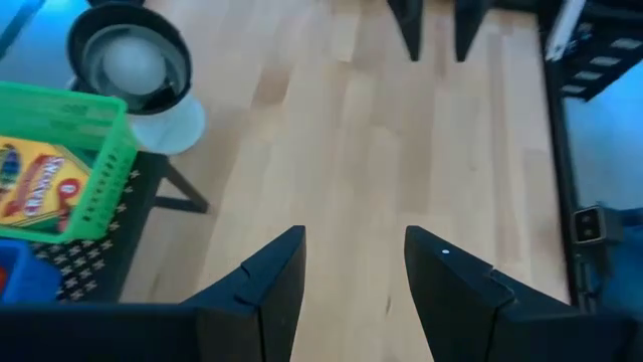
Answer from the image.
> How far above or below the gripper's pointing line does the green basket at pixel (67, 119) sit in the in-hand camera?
up: 0.6 inches
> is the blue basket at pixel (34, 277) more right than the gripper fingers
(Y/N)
N
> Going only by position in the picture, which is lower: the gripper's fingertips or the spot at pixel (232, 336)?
the spot at pixel (232, 336)
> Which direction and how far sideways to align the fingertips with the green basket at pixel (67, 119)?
left: 8.6 inches
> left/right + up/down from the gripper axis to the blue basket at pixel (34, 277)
left: 8.5 inches; down: 3.3 inches
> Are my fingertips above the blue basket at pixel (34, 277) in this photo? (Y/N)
Y
